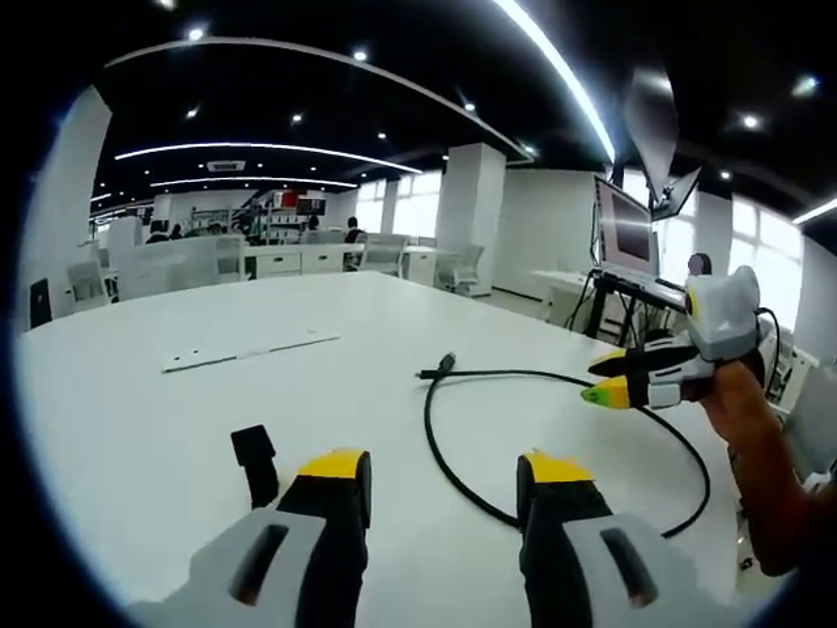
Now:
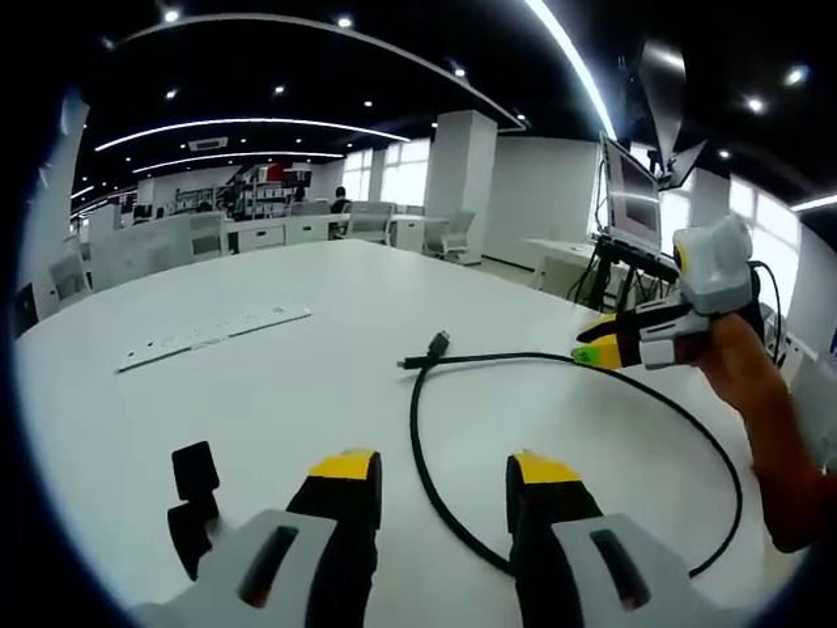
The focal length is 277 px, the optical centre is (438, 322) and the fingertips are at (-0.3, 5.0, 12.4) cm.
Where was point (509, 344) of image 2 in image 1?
[510, 363]
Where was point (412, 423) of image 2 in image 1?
[427, 419]
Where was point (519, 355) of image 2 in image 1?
[520, 372]
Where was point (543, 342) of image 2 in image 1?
[542, 363]
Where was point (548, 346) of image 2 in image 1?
[547, 366]
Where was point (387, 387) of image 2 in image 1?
[402, 395]
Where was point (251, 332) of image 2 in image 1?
[288, 349]
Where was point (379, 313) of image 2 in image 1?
[398, 338]
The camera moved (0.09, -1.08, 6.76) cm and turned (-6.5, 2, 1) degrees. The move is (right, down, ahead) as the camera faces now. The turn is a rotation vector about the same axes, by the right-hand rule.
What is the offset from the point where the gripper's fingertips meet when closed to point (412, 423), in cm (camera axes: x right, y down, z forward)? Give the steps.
Match in image 1: (427, 419)
Lens distortion: small
Corrected for the turn = (427, 419) rotated by (6.5, -2, -1) degrees = (419, 385)
Parallax in y = 385 - 423 = -38 px
Pixels from centre = 385 - 322 = 63 px
Depth = (focal length * move down - pixels from centre * move ahead) / parallax = (277 * (-1.08) - 63 * 6.76) / (-38) = (-299.16 - 425.88) / (-38) = -725.04 / (-38) = 19.1 cm
Right of the camera ~ -1.8 cm
Down from the camera ~ 7.3 cm
From the fingertips = (right, down, depth) - fingertips = (-1.8, 7.3, 19.1) - (-0.3, 5.0, 12.4) = (-1.5, 2.3, 6.7) cm
If I closed now, would that point be between the fingertips? no
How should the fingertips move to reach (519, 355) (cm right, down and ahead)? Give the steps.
Match in image 1: (520, 372)
Lens distortion: too large to triangulate
Depth by eye ~ 28.5 cm
Right of the camera ~ 8.7 cm
Down from the camera ~ 3.5 cm
From the fingertips = (right, down, depth) - fingertips = (8.7, 3.5, 28.5) - (-0.3, 5.0, 12.4) = (9.0, -1.5, 16.1) cm
If I closed now, would that point be between the fingertips? no
